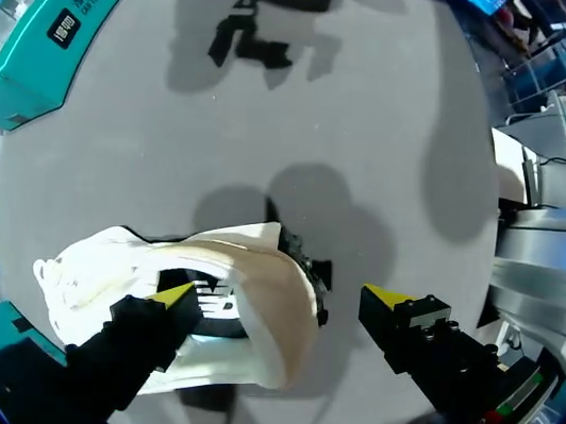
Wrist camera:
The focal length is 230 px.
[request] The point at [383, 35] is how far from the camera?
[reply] Approximately 19 centimeters.
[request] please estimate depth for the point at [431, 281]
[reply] Approximately 19 centimeters.
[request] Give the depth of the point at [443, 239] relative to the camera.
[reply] Approximately 19 centimeters.
